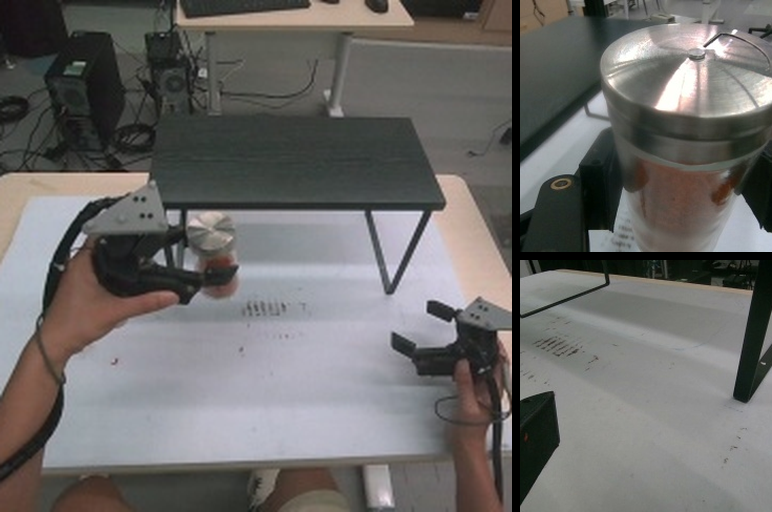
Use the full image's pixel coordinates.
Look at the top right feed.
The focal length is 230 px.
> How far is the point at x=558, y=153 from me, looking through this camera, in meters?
Around 0.459 m.
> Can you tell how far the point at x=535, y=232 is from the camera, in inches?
Around 1.9 in.
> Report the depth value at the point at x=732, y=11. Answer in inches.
Around 139.1 in.
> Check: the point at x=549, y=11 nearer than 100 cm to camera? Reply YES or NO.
NO.
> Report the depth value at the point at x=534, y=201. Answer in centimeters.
Around 37.8 cm.
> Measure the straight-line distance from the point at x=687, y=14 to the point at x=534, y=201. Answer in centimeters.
Around 362.6 cm.
